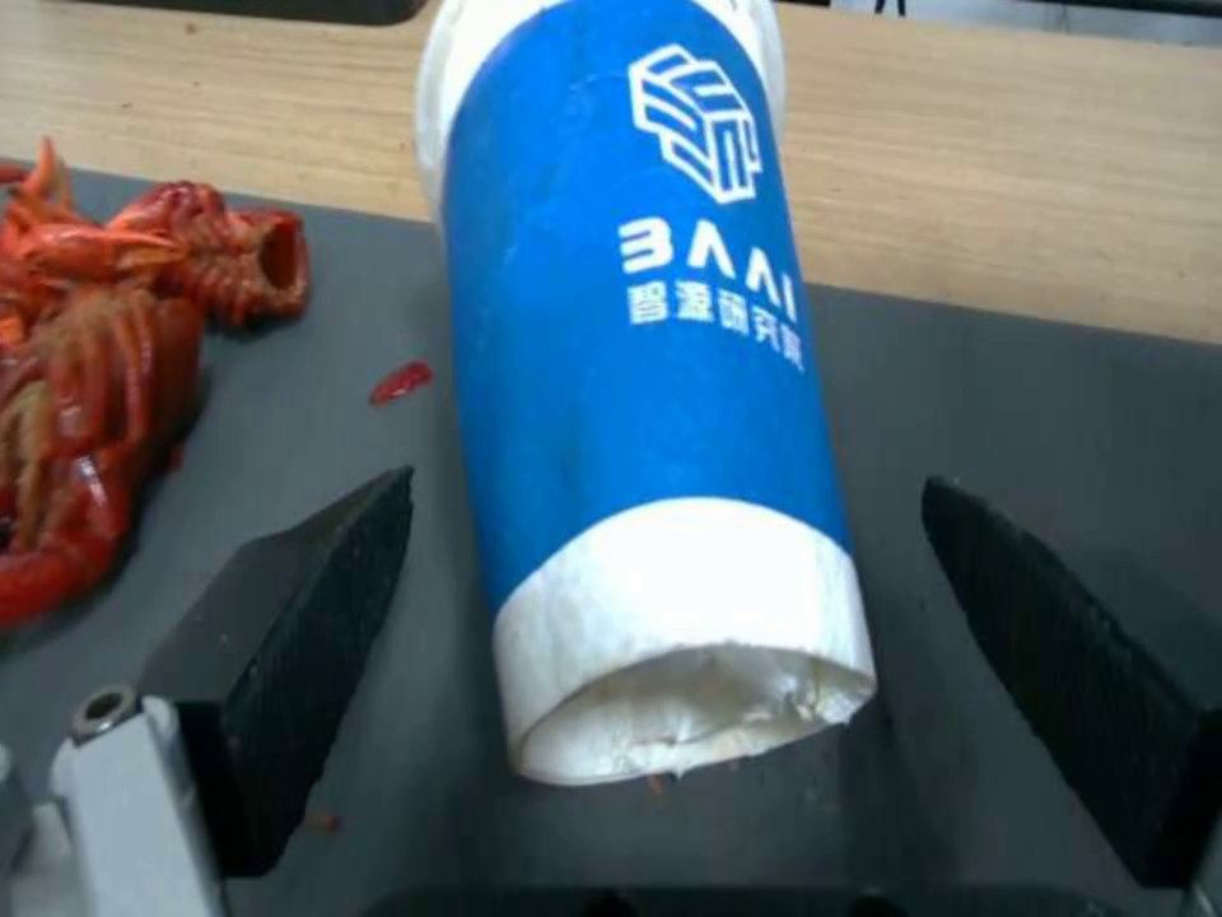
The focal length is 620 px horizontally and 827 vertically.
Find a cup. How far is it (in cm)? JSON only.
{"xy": [649, 422], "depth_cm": 9.2}
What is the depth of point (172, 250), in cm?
16.9
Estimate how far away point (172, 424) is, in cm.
15.6
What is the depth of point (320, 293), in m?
0.20
